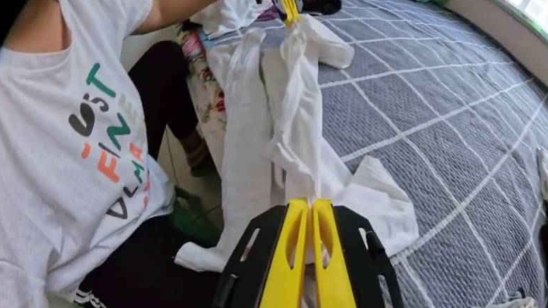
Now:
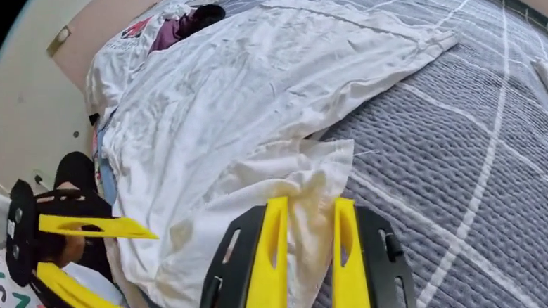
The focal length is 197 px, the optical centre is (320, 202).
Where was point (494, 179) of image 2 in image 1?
[483, 192]
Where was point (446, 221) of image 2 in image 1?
[457, 196]
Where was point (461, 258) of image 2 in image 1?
[460, 215]
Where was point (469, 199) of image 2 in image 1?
[469, 193]
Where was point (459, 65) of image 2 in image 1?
[486, 131]
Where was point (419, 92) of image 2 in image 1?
[460, 136]
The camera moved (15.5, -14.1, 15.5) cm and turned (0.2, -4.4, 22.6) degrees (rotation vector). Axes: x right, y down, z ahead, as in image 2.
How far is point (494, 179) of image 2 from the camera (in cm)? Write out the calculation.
Match in image 1: (483, 192)
Lens distortion: too large to triangulate
Depth: about 17.9 cm
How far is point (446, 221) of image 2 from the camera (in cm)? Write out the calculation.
Match in image 1: (457, 196)
Lens distortion: too large to triangulate
Depth: about 17.4 cm
